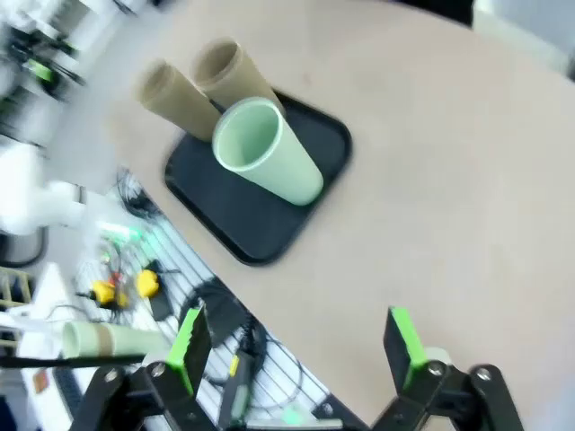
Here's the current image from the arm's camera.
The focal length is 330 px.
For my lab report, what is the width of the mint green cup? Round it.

Just about 8 centimeters.

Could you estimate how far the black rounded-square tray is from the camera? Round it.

Somewhere near 51 centimeters.

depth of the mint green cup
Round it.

About 42 centimeters.

